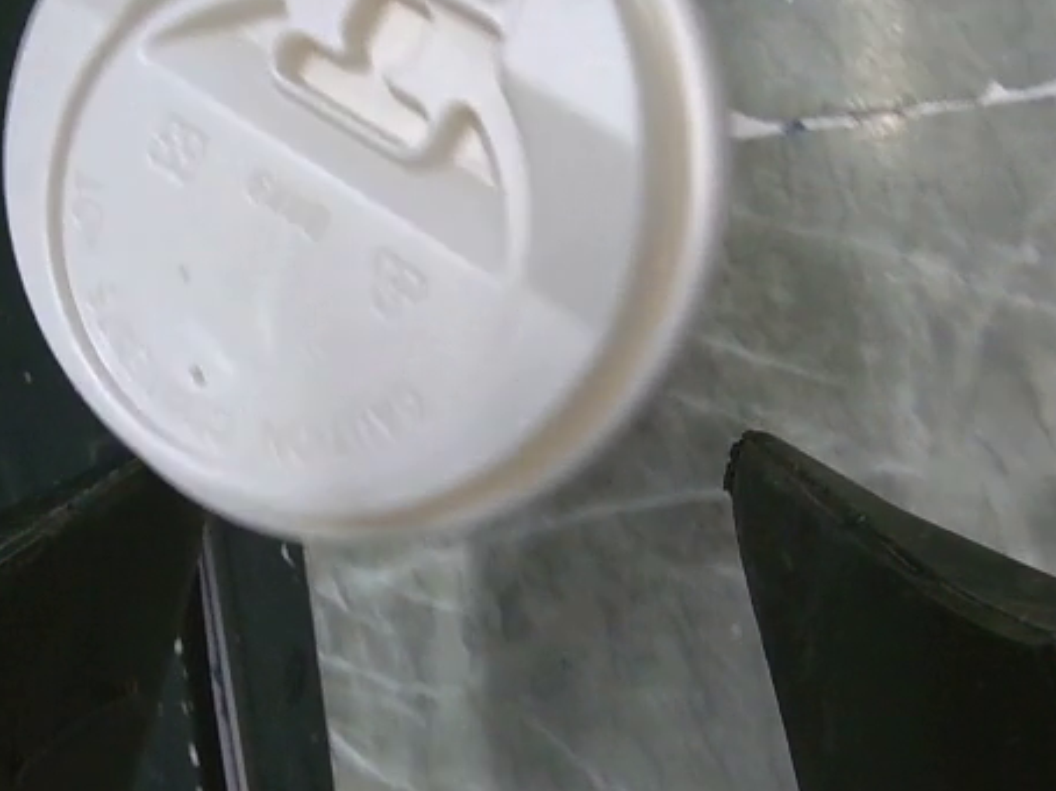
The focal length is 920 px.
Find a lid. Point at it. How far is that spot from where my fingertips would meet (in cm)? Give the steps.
Where the fingertips would meet: at (466, 453), depth ~ 14.9 cm
Lid: at (366, 145), depth ~ 9.7 cm
Ahead = object depth - fingertip depth = 9.7 - 14.9 = -5.2 cm
Right of the fingertips ~ -0.9 cm
Down from the fingertips ~ -3.9 cm
Straight-line distance = sqrt(ahead**2 + right**2 + down**2) = sqrt((-5.2)**2 + (-0.9)**2 + (-3.9)**2) = 6.6 cm
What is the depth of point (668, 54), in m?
0.096
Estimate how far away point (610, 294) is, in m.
0.094
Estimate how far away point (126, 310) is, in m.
0.105
